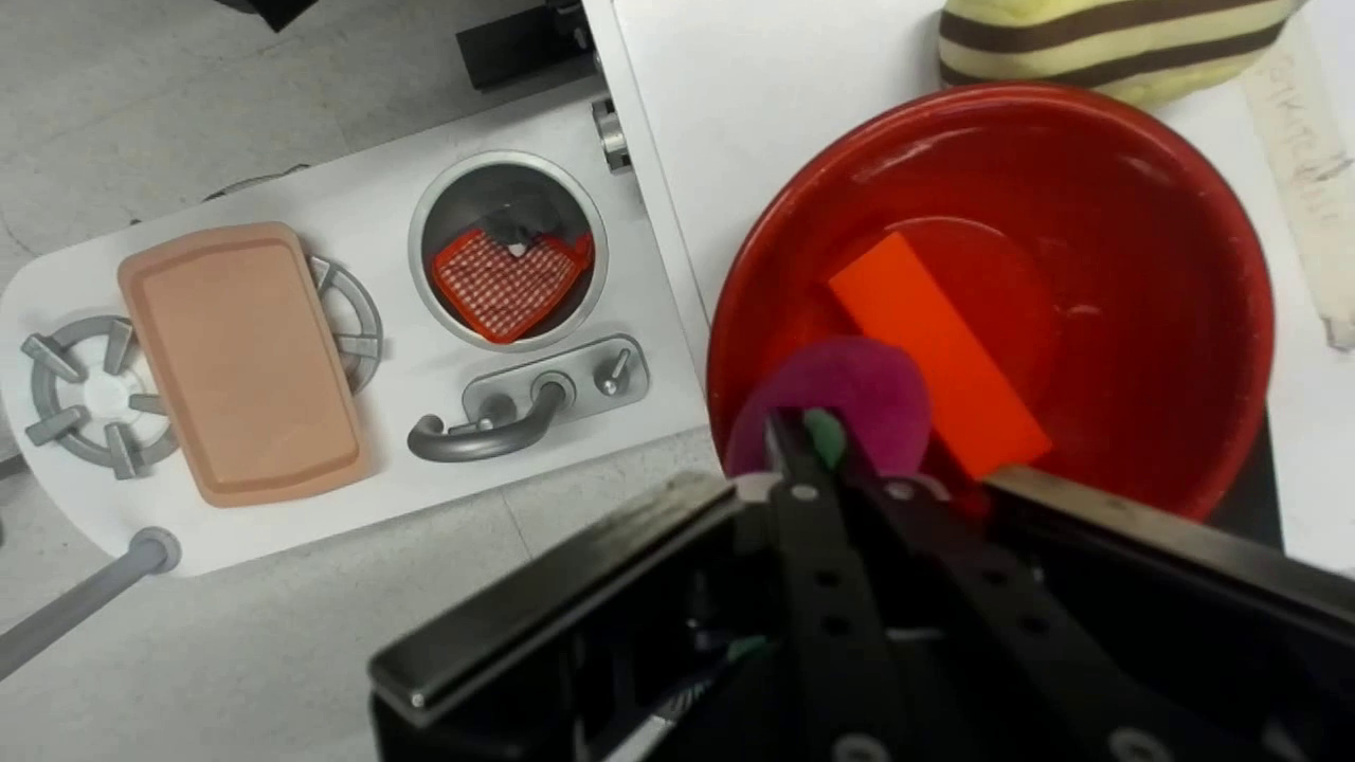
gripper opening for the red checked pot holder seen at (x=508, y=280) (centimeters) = 11.1
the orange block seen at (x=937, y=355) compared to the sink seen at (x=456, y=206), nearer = orange block
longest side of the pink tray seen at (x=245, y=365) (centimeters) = 22.8
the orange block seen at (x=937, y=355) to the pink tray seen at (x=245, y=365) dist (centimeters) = 57.8
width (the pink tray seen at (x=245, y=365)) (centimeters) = 15.3
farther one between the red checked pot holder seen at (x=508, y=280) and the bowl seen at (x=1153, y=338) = red checked pot holder
